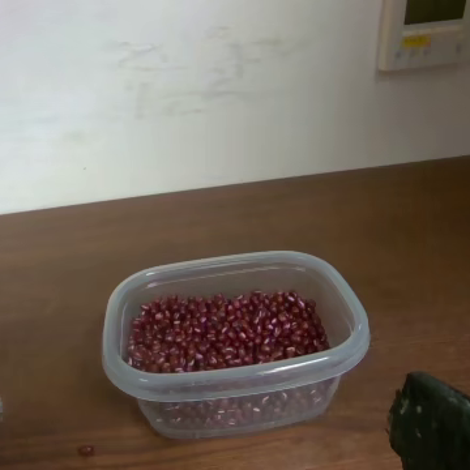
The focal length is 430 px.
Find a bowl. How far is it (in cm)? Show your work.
Pixel: (248, 398)
Edge pixels: (104, 362), (366, 328)
Size in the image = √((366 - 104)² + (362 - 328)²) = 264 px
Real size ≈ 15.3 cm
Depth = focal length · real size / size in the image = 430 · 15.3 / 264 = 24.9 cm
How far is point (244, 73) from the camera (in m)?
0.561
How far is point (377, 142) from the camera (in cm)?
62.9
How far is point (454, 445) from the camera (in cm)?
7.4
